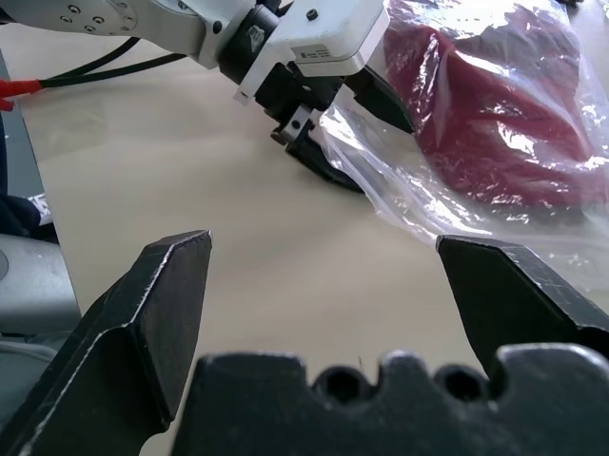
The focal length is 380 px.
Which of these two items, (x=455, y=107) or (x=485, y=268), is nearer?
(x=485, y=268)

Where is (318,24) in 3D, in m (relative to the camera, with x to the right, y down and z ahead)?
(0.009, -0.093, 0.171)

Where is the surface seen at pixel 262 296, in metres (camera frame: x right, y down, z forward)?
(-0.020, 0.037, 0.198)

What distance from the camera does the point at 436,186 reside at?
0.25 meters

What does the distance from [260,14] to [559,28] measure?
240 millimetres

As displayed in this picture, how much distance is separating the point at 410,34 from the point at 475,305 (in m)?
0.24

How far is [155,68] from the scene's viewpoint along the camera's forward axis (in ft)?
0.94

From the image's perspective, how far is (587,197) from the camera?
0.25 meters

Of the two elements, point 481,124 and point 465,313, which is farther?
point 481,124

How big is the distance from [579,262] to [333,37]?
198mm

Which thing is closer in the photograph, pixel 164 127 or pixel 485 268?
pixel 485 268

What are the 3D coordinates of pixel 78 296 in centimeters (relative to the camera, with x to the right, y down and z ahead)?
(-11.3, 3.6, 19.1)

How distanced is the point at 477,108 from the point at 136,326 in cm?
25.7

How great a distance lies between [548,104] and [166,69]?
272 millimetres

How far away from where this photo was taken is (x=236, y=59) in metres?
0.21

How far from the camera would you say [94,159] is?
0.780ft

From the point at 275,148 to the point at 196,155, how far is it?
5.3cm

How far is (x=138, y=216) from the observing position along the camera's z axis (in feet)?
0.72

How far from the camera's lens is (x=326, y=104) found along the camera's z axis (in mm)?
220

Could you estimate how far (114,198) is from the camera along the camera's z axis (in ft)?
0.73

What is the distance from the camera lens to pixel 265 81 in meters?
0.21
